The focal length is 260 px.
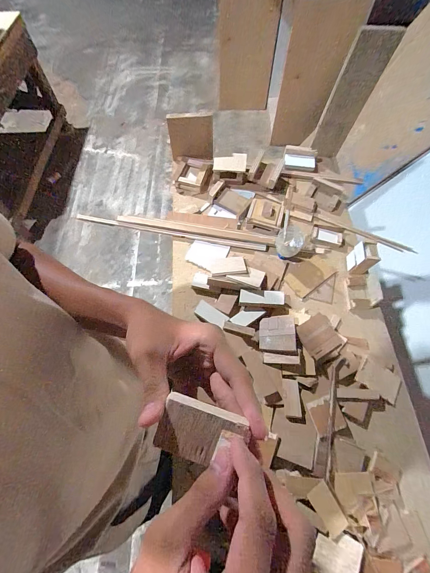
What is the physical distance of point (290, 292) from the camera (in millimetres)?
672

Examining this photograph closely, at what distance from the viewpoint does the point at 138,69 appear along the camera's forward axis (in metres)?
2.227

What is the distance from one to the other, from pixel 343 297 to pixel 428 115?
1.092 metres

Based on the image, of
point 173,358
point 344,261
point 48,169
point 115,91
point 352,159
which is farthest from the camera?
point 115,91

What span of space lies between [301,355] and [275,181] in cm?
49.7

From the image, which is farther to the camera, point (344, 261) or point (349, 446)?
point (344, 261)

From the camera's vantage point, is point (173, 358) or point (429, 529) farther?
point (429, 529)

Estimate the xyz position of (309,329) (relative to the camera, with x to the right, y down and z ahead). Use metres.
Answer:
(0.215, 0.098, 0.595)

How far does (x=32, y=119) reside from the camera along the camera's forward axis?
7.046 feet

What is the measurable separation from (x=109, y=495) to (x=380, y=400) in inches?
21.40

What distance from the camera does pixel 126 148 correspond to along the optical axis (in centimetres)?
204.2

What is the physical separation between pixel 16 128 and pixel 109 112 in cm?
75.2

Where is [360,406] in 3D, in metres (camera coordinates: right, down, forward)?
(0.308, 0.254, 0.556)

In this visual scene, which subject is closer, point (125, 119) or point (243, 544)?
point (243, 544)

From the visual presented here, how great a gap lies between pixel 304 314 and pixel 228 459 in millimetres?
497

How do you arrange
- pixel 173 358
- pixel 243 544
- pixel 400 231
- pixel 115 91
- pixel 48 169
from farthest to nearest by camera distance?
pixel 115 91
pixel 48 169
pixel 400 231
pixel 173 358
pixel 243 544

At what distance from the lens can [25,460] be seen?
0.641 ft

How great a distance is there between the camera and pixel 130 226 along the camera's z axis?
737 mm

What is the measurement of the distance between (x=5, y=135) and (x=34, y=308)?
100.93 inches

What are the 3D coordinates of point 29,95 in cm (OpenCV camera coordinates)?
(-141.7, -146.1, 200.4)

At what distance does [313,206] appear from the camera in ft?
2.500

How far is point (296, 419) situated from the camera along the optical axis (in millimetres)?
542

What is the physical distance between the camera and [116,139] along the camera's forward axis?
2.051 m
